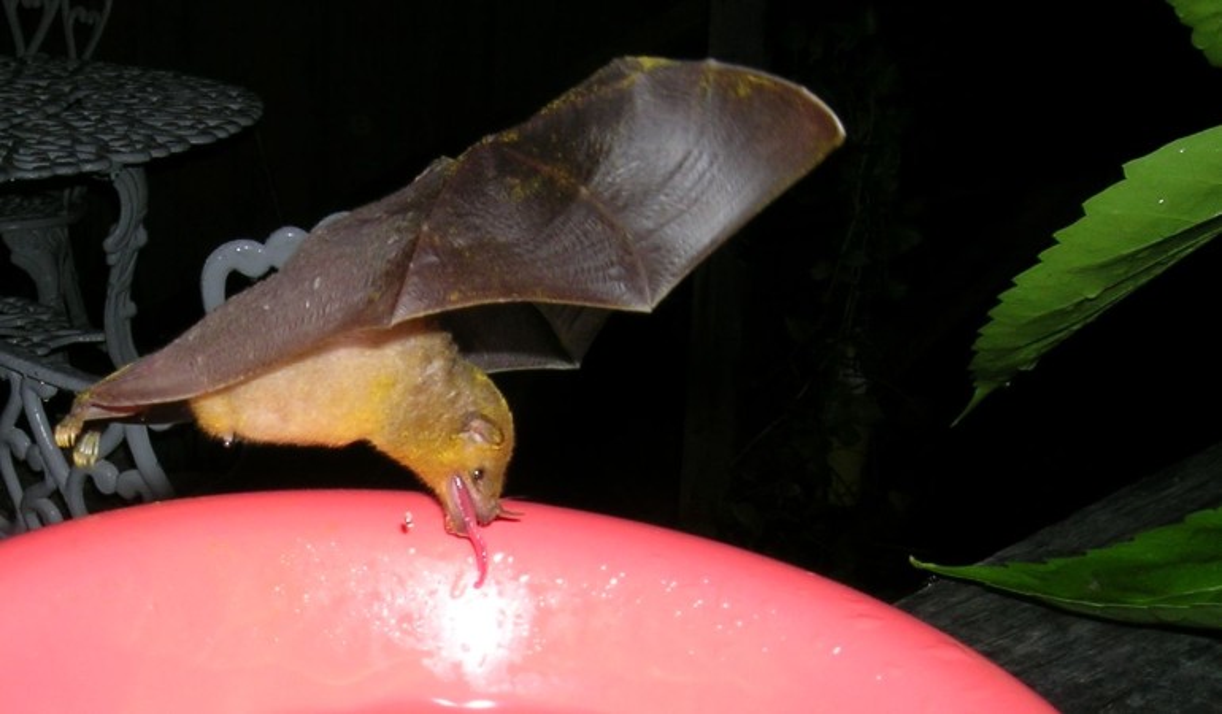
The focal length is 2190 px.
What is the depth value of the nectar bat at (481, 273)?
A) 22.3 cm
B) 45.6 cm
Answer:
B) 45.6 cm
